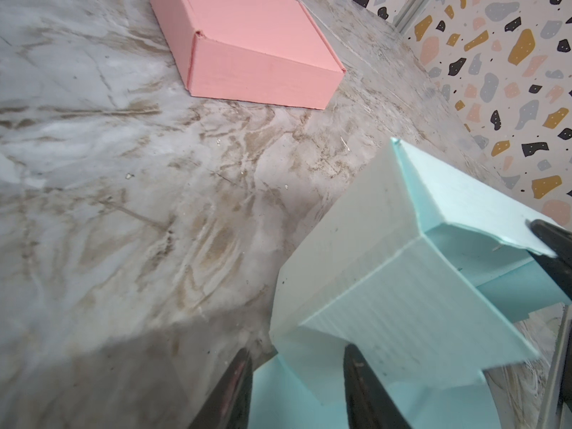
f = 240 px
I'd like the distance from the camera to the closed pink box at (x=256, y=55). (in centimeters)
18.7 centimeters
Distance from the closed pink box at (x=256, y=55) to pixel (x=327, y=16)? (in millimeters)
334 millimeters
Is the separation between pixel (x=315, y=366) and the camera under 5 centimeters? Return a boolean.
False
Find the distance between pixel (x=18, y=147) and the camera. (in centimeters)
12.3 centimeters
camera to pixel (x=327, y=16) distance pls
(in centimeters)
43.0 centimeters
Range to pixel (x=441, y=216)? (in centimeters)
6.8 centimeters
